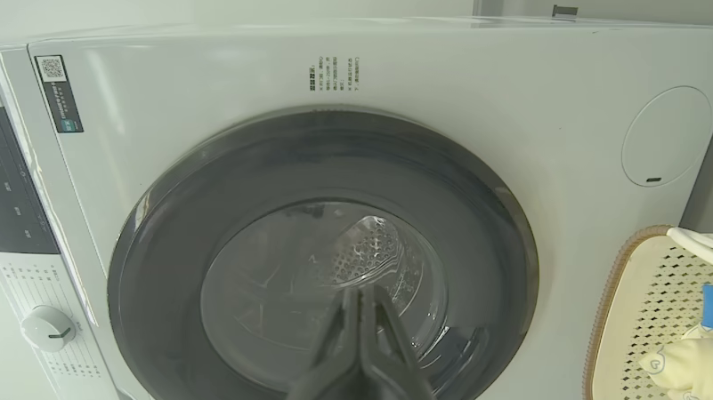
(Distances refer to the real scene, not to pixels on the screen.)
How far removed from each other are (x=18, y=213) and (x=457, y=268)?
45.0cm

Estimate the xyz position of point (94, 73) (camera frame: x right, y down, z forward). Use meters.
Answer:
(-0.225, -0.108, 0.395)

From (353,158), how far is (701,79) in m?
0.365

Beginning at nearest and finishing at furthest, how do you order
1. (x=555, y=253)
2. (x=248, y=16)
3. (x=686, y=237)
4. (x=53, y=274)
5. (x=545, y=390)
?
(x=686, y=237) → (x=53, y=274) → (x=555, y=253) → (x=545, y=390) → (x=248, y=16)

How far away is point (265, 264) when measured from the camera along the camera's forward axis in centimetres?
52.4

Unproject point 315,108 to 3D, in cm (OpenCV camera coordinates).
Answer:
(-3.7, -8.5, 42.7)

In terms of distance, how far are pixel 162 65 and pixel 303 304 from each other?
1.040 ft

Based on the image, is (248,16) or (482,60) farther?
(248,16)

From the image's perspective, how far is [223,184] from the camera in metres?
0.416

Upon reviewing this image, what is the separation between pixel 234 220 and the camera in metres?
0.448

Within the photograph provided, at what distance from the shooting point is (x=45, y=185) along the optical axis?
425mm

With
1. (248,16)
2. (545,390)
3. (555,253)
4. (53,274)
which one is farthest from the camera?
(248,16)

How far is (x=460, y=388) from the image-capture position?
556 mm

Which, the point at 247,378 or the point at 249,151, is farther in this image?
the point at 247,378

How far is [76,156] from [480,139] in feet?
1.270

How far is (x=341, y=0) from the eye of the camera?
38.45 inches

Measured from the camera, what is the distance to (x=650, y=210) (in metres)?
0.505

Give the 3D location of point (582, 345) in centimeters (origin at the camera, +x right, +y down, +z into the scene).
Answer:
(31.3, 20.1, 58.7)

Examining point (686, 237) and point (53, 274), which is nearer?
point (686, 237)

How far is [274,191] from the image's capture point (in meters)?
0.431

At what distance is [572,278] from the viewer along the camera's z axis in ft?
1.764

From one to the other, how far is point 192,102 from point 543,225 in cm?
39.0

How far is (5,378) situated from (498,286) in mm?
1401
